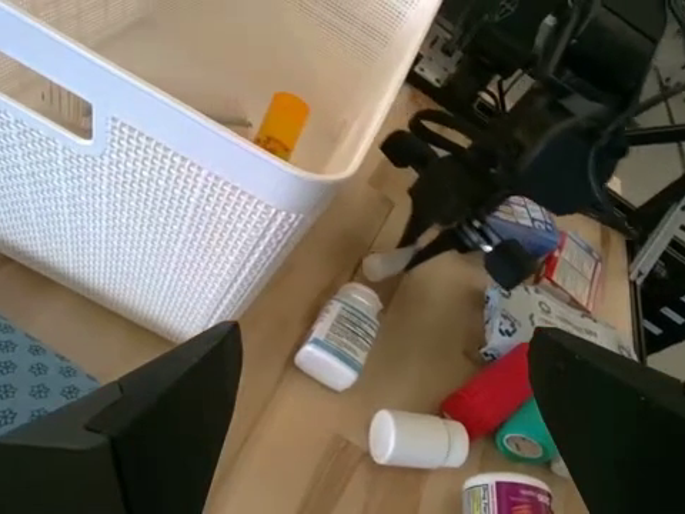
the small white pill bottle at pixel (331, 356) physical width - 1.8 in
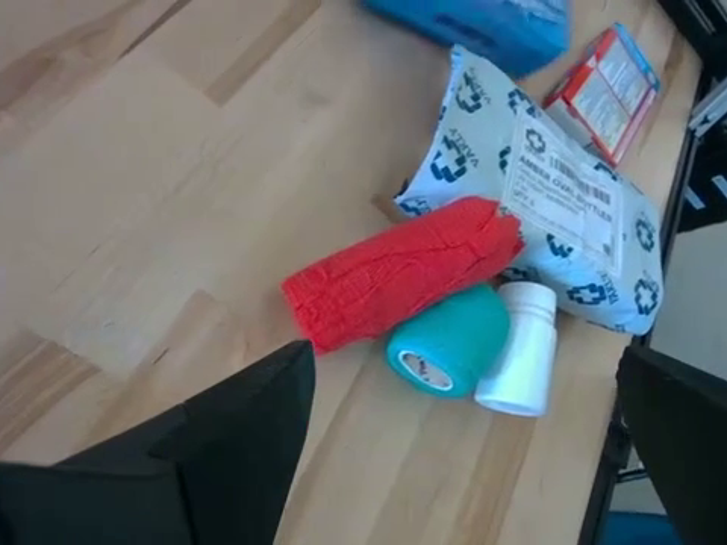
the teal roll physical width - 1.7 in
